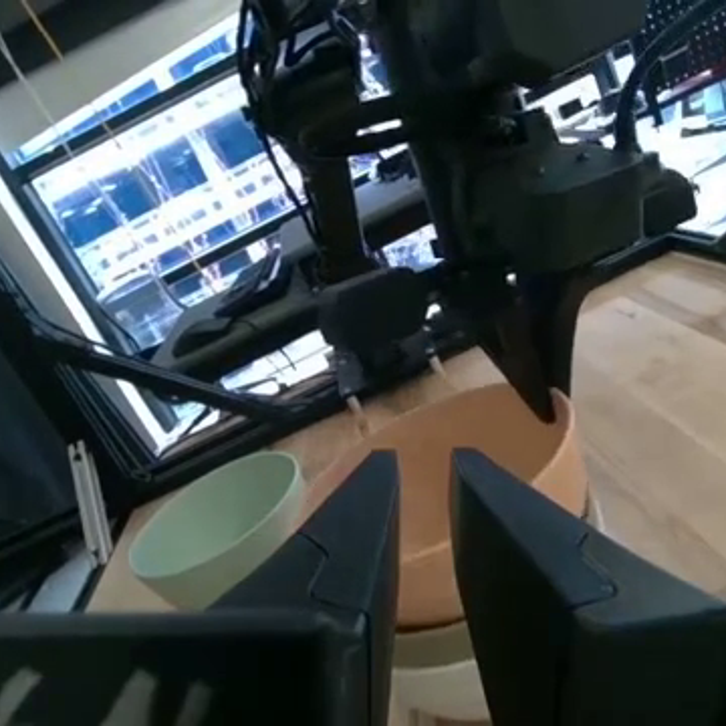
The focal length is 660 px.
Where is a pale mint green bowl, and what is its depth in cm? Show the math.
Location: (190, 573)
Edge pixels: (148, 584), (299, 465)
Size in the image = √((299 − 148)² + (584 − 465)²) = 192 px
Actual size ≈ 14.9 cm
Depth = focal length × actual size / size in the image = 660 × 14.9 / 192 = 51.2 cm
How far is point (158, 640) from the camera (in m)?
0.034
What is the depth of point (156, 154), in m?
3.477
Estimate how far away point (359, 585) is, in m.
0.062
